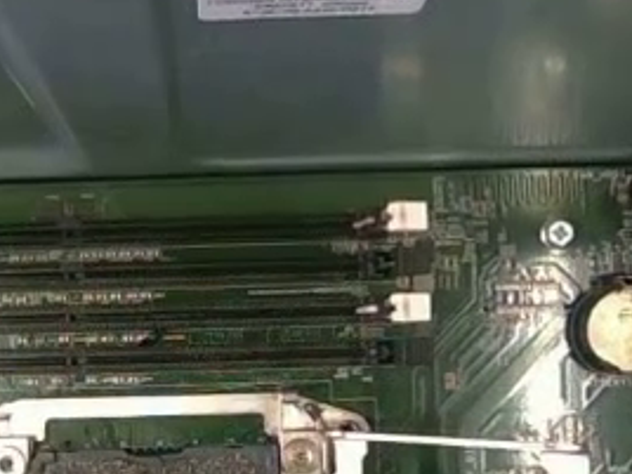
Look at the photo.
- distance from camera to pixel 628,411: 9.3 inches
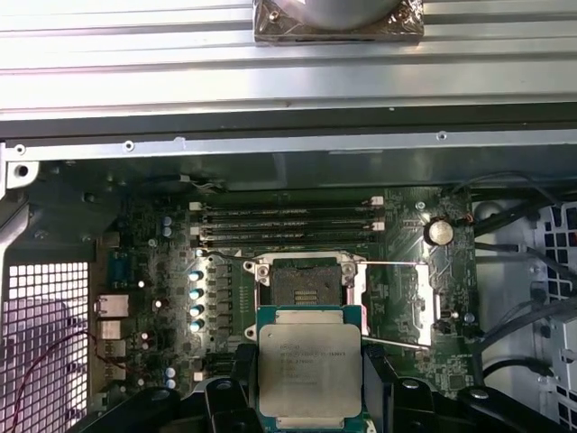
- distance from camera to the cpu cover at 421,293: 10.9 inches
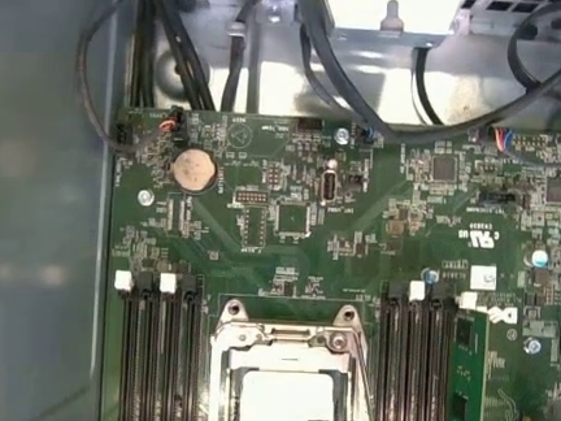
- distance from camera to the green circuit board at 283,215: 10.0 inches
